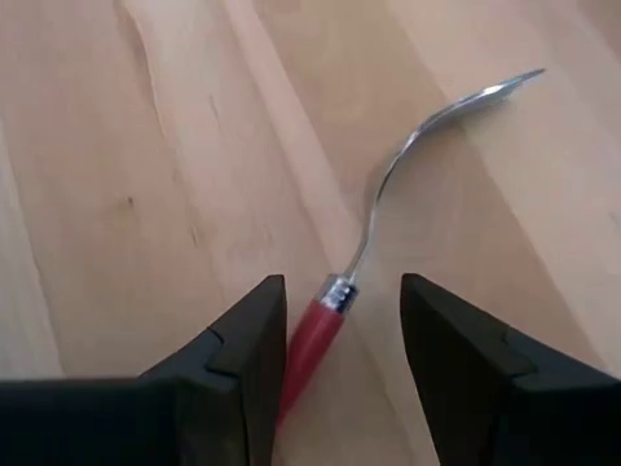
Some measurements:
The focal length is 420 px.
Operator: Any idea how far the fork at pixel (335, 295) is from pixel (571, 326) (millimeters)? No need to be exact.
Robot: ~70 millimetres
Operator: For pixel (365, 412) and pixel (483, 86), which is farther from the camera?
Robot: pixel (483, 86)
Operator: How far apart, point to point, are pixel (115, 48) and pixel (109, 237) (millimeters)? No need to be exact.
Robot: ~70 millimetres
